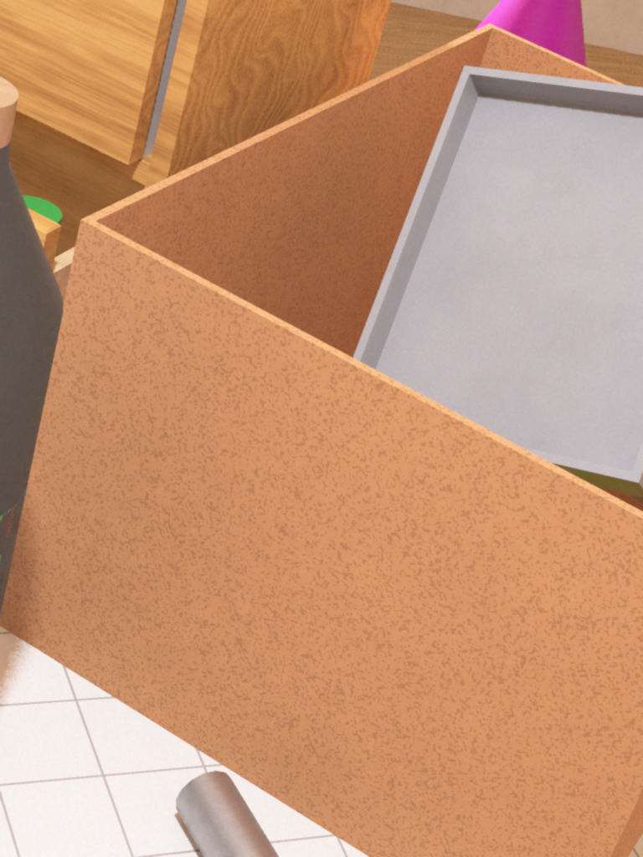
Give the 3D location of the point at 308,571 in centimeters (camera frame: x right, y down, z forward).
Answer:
(-0.5, 5.9, 75.9)

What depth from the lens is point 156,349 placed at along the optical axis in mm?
755

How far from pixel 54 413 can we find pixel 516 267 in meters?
0.212

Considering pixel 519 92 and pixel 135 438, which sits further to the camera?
pixel 519 92

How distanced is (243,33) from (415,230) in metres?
0.151

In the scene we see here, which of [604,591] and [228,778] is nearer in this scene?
[604,591]

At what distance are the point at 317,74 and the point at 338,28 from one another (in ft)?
0.089

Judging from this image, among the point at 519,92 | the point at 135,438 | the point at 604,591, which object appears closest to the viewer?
the point at 604,591

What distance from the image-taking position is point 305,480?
74.2 cm

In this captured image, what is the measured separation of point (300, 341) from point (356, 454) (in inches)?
1.96

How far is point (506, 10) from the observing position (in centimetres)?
110.8

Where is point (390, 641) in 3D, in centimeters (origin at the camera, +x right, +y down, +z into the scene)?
(2.8, 8.7, 75.2)

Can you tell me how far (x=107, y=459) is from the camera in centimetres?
79.1

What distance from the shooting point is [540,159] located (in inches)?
32.35

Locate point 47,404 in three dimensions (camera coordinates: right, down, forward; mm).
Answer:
(-119, -10, 797)

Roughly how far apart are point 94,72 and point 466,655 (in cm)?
33.9

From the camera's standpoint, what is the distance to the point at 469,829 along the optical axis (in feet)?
2.524

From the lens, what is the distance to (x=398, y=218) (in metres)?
1.074

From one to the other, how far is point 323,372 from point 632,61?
3524mm

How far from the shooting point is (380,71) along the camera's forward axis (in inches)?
143.98

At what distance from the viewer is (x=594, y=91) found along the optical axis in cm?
80.8

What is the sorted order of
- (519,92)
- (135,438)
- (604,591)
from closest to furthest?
(604,591)
(135,438)
(519,92)
